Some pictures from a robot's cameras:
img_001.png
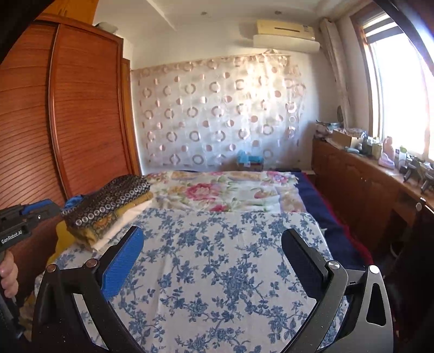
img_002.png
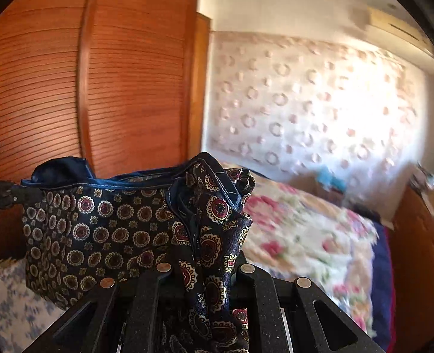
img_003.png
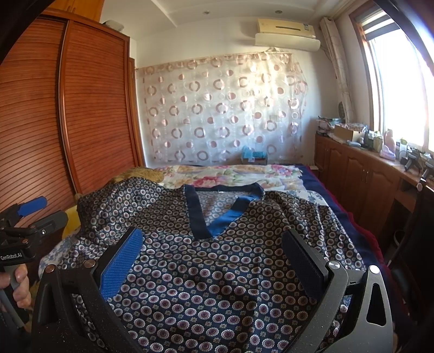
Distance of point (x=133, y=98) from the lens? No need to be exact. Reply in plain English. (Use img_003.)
The camera sees point (x=133, y=98) at a depth of 124 cm.
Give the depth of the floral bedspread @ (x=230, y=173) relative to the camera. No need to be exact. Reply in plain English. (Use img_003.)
The camera sees the floral bedspread @ (x=230, y=173) at a depth of 138 cm.
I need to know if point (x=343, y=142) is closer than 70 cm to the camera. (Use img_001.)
Nope.
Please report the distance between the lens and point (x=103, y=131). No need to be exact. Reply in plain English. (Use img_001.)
Along the camera's viewing axis, point (x=103, y=131) is 98 cm out.
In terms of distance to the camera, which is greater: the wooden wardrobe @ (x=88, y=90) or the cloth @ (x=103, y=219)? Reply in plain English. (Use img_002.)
From the camera's viewpoint, the farther of the wooden wardrobe @ (x=88, y=90) and the cloth @ (x=103, y=219) is the wooden wardrobe.
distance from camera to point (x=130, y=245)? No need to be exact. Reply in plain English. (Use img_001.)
The camera is separated from point (x=130, y=245) by 9 cm.
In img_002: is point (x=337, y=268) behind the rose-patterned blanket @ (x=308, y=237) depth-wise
Nope.
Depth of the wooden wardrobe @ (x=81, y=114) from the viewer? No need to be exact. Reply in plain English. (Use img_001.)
The picture puts the wooden wardrobe @ (x=81, y=114) at a depth of 74 cm.
